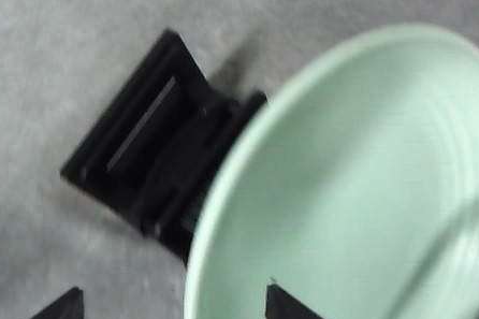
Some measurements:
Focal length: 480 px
> how far left or right do the fingers have to go to be in line with the pale green plate seen at [358, 196]
A) left: 90 mm
B) right: 90 mm
B
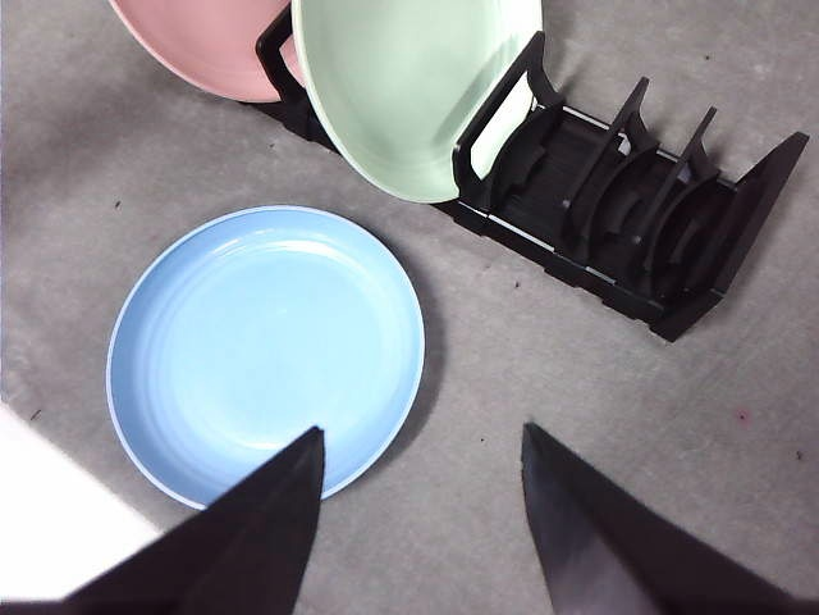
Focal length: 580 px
> how far left or right do the fingers have to go to be in line with the black slotted rack seen at [607, 224]
A) left: 126 mm
B) right: 126 mm
B
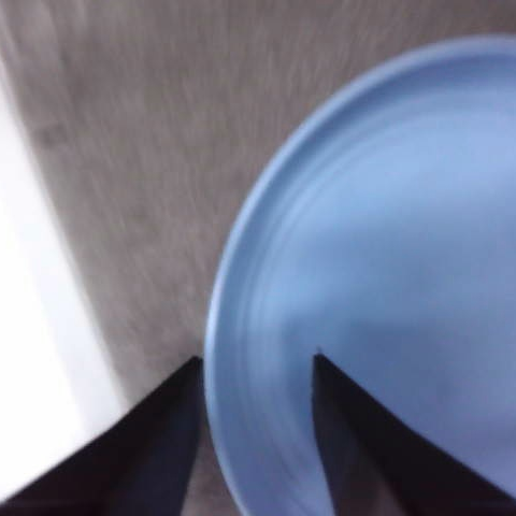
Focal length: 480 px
> how far left or right do the fingers have to go to be in line with the blue plate seen at [411, 241]
A) right: 53 mm
B) left: 53 mm
A
